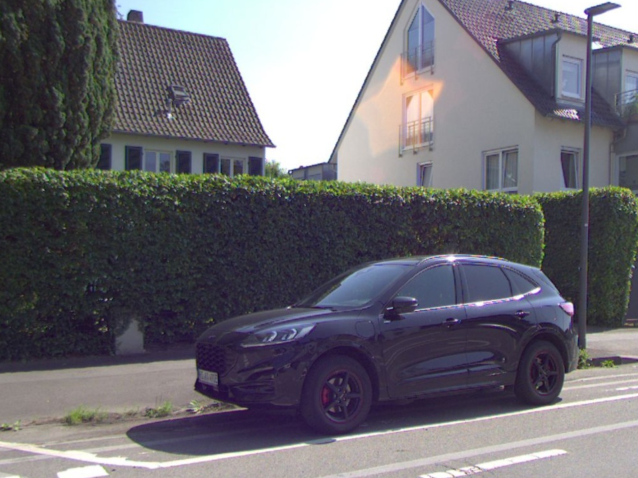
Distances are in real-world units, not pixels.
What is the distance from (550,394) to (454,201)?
6012 millimetres

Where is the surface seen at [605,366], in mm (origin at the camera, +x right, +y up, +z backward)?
(4309, -1849, -10018)

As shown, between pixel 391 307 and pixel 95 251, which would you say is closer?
pixel 391 307

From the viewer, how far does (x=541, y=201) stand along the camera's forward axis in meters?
17.2

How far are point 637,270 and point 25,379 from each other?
1441cm

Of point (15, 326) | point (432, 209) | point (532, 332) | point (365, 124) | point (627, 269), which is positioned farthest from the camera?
point (365, 124)

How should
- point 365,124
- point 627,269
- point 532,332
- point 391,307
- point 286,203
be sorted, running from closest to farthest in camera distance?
point 391,307 → point 532,332 → point 286,203 → point 627,269 → point 365,124

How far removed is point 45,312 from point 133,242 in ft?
5.35

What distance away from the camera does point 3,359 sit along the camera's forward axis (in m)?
9.09

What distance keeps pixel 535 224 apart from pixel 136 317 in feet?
28.4

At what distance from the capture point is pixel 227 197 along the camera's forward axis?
10.7m

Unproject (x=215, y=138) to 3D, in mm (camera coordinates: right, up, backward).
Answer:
(-3951, 3647, -25217)

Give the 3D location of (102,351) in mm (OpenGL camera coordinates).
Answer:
(-3238, -1615, -9825)

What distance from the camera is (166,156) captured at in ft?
80.0

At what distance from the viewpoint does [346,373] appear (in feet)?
20.8

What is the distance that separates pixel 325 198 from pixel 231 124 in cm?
1506

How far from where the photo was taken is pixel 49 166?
942 centimetres

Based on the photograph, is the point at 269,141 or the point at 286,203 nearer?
the point at 286,203

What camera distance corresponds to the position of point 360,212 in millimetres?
11981

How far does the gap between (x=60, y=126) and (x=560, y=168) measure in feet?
67.5

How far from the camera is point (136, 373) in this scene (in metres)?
8.76

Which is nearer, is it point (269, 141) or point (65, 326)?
point (65, 326)

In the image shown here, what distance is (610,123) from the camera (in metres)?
23.3
